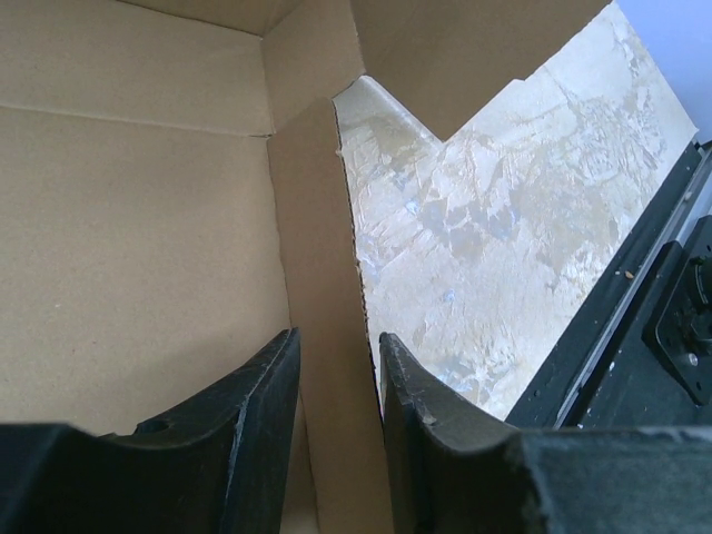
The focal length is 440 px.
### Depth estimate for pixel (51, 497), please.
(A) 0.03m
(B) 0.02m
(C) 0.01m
(A)

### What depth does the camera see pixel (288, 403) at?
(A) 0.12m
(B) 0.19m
(A)

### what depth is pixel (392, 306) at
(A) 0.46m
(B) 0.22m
(B)

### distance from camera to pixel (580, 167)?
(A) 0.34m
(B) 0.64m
(A)

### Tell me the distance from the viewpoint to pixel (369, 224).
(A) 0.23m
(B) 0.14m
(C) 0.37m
(A)

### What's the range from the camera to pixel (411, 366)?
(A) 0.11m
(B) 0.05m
(A)

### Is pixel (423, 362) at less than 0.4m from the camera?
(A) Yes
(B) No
(A)

